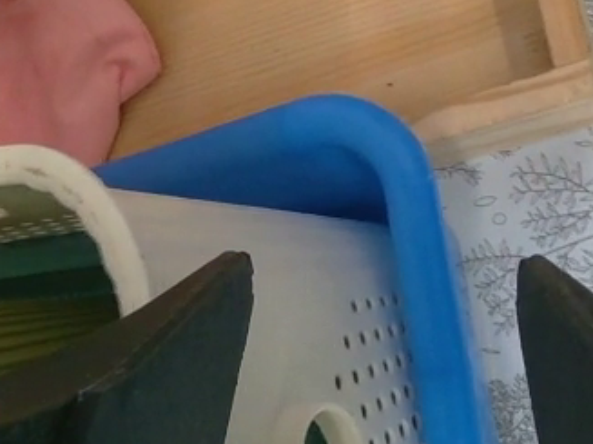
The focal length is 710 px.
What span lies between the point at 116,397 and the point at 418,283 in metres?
0.150

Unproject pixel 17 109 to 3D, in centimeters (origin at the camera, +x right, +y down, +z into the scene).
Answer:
(-18.1, -7.4, 48.6)

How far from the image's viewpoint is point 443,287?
0.222m

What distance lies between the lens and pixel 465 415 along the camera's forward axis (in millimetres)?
217

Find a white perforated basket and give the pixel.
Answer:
(285, 334)

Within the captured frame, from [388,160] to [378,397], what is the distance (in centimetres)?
7.8

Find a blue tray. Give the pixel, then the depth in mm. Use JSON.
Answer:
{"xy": [419, 207], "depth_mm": 228}

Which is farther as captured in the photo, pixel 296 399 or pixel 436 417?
pixel 436 417

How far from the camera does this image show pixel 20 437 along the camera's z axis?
0.066 metres

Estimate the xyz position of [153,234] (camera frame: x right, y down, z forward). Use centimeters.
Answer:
(-3.2, 0.3, 16.6)

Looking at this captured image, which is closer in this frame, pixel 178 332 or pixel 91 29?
pixel 178 332

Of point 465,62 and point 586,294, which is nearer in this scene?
point 586,294

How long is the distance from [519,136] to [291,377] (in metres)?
0.177

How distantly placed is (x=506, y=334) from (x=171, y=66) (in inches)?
10.20

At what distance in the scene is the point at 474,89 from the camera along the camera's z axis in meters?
0.344

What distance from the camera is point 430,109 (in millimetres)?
355

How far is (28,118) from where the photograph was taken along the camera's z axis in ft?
1.573

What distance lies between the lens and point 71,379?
0.089 metres

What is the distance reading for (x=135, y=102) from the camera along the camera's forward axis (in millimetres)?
457
